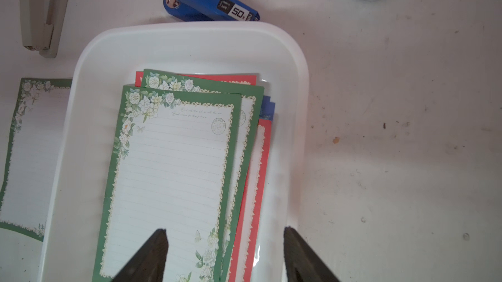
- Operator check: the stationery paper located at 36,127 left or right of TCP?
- I'd say left.
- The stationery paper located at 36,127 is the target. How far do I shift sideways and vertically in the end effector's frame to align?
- It's 0.34 metres to the left and 0.05 metres down.
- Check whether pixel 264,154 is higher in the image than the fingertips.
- Yes.
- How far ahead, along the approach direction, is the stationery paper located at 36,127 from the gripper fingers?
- 0.23 metres from the fingertips.
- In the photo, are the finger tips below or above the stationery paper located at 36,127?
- In the photo, the finger tips are below the stationery paper located at 36,127.
